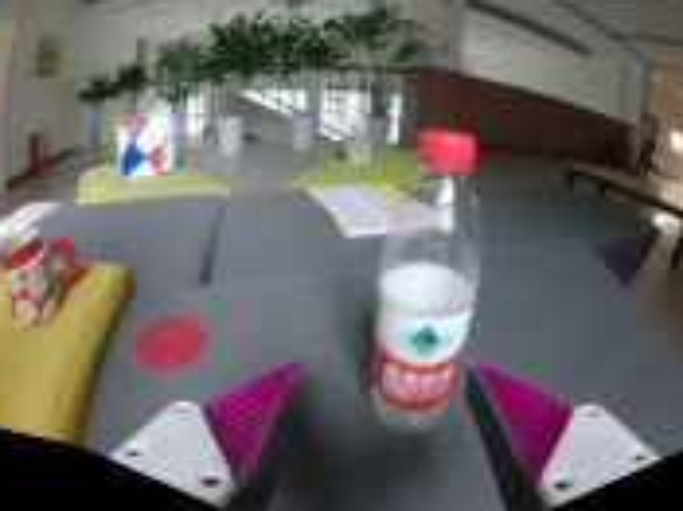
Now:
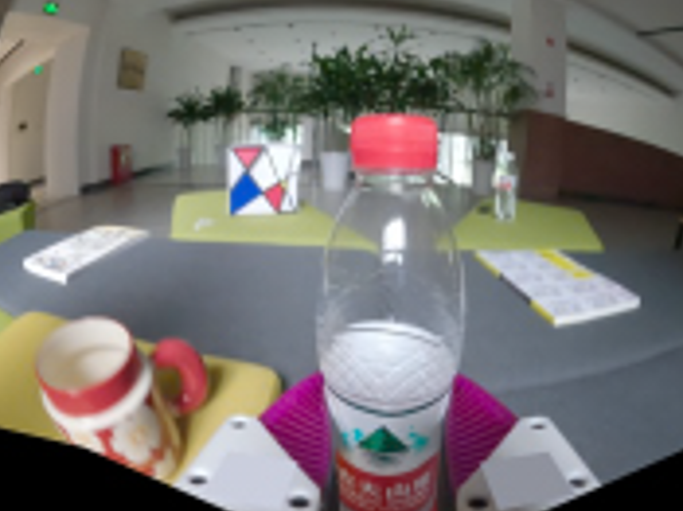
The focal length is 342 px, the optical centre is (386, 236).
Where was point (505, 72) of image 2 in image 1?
[397, 30]
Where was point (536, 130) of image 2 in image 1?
[429, 85]
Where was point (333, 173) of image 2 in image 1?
[229, 137]
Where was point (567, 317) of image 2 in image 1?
[361, 230]
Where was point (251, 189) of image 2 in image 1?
[137, 155]
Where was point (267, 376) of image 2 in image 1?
[115, 269]
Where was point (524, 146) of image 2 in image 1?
[417, 100]
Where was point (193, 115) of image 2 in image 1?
[102, 93]
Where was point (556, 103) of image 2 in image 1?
[451, 59]
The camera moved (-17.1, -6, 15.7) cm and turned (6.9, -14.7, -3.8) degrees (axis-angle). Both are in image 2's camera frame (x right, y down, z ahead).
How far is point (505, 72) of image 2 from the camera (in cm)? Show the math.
In image 1: (397, 30)
Lens distortion: too large to triangulate
Depth ≈ 363.4 cm
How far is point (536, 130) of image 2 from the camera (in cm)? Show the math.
In image 1: (429, 85)
Lens distortion: too large to triangulate
Depth ≈ 413.0 cm
